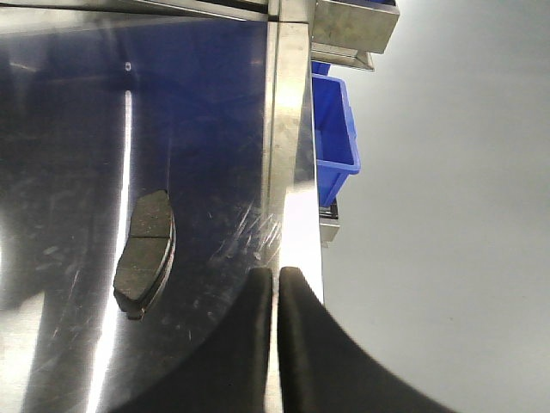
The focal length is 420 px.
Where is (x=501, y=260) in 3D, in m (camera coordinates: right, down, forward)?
(0.682, 0.206, 1.291)

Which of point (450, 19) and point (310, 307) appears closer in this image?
point (310, 307)

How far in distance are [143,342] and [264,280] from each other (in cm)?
22.8

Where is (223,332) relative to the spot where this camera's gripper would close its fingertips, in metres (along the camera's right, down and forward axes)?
(-0.010, -0.003, -0.037)

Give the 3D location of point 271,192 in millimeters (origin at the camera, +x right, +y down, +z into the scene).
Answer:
(-3, 0, 394)

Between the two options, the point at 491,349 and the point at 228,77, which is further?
the point at 491,349

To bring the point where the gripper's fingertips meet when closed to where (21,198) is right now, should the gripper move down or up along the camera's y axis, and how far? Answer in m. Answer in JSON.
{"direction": "up", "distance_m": 0.024}

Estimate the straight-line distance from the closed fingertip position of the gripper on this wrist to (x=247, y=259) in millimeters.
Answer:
230

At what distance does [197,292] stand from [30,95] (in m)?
0.303

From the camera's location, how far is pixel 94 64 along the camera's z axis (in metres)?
0.506

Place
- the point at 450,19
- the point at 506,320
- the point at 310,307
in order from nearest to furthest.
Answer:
the point at 310,307, the point at 506,320, the point at 450,19

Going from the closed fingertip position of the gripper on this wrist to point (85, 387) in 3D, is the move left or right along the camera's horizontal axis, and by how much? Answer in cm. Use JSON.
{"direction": "left", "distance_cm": 12.3}

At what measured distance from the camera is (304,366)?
71 millimetres

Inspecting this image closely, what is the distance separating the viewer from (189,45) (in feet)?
1.788

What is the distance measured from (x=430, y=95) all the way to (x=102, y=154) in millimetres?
1643

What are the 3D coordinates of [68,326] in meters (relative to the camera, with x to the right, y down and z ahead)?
(-0.146, 0.095, 0.303)

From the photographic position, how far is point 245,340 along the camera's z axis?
0.261 ft

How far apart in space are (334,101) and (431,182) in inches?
19.36

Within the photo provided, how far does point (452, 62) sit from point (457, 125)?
1.417 feet

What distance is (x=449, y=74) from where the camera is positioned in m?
1.893

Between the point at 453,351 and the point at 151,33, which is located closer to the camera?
the point at 151,33

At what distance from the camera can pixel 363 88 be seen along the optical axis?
5.844 ft

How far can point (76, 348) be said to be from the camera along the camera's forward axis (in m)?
0.295

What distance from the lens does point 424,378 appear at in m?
1.058

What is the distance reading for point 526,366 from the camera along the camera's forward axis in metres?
1.091

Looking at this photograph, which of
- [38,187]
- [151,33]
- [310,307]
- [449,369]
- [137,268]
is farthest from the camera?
[449,369]

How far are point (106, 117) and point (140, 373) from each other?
26.9 cm
